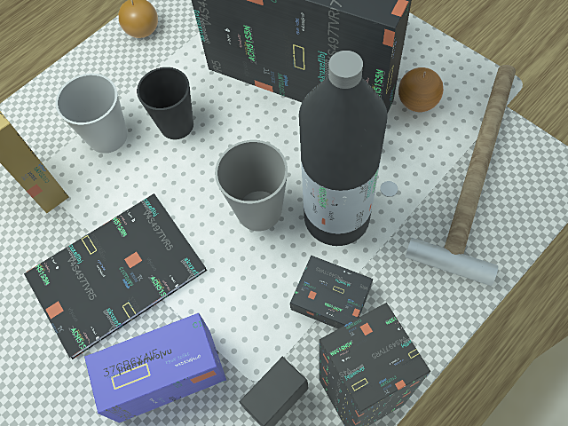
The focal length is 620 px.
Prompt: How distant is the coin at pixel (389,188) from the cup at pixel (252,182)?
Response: Somewhere around 18.5 cm.

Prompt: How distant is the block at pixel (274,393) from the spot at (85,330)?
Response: Somewhere around 25.7 cm.

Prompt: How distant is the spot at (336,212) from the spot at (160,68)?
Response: Somewhere around 32.4 cm.

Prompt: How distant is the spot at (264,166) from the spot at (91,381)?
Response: Somewhere around 32.7 cm.

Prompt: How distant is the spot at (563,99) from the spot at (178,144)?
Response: Somewhere around 130.5 cm.

